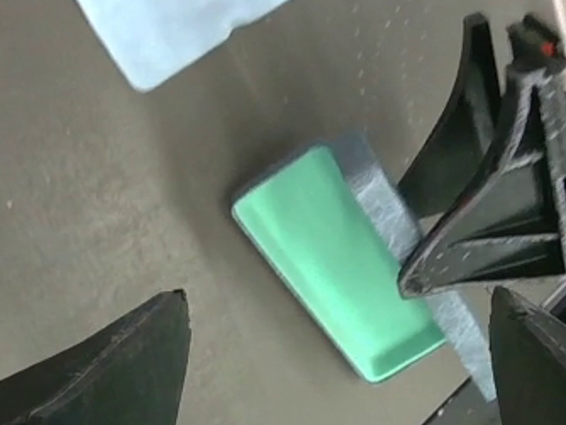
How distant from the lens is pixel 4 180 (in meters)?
0.31

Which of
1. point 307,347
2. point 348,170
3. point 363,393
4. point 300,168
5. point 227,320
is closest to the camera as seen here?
point 348,170

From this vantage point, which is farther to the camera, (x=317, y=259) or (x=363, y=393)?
(x=363, y=393)

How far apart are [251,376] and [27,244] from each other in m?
0.15

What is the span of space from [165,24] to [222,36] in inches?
1.38

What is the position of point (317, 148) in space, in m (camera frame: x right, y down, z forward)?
(0.019, -0.034, 0.350)

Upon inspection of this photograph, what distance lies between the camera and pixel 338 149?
326 millimetres

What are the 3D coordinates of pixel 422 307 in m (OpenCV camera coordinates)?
(0.084, 0.057, 0.393)

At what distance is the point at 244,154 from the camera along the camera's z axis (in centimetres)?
38.6

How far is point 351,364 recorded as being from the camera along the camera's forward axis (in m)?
0.43

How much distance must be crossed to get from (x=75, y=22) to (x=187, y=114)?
0.07 meters

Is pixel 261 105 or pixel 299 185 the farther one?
pixel 261 105

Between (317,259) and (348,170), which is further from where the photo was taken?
(317,259)

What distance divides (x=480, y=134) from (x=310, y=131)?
0.11 meters

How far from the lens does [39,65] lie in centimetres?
32.0

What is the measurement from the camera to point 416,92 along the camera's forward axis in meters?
0.47

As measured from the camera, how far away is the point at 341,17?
43.1 centimetres

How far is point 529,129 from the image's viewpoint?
0.878ft

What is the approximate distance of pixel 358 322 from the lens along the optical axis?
394 mm

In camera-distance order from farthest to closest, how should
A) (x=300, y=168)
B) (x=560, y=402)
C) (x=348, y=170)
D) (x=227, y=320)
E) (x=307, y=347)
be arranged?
(x=307, y=347), (x=227, y=320), (x=300, y=168), (x=348, y=170), (x=560, y=402)

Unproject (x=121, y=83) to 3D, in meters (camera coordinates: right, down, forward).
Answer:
(-0.081, -0.065, 0.343)

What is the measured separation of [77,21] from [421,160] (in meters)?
0.19

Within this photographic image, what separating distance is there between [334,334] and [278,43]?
7.04 inches
